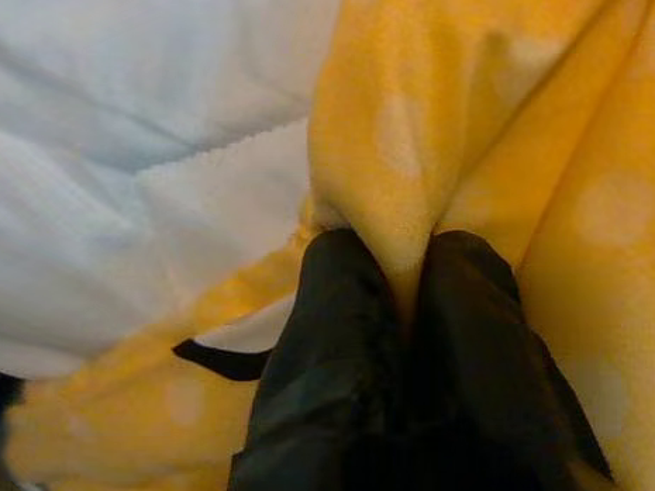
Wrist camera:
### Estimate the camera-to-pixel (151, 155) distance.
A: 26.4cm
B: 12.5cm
B

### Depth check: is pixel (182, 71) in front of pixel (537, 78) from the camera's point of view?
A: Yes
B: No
B

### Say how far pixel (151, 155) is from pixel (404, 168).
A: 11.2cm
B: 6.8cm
B

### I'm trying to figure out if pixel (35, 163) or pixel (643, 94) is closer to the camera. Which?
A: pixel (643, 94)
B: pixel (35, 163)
A

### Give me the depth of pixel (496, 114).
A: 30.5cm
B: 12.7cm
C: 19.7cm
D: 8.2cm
D

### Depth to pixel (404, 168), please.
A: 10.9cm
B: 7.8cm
B

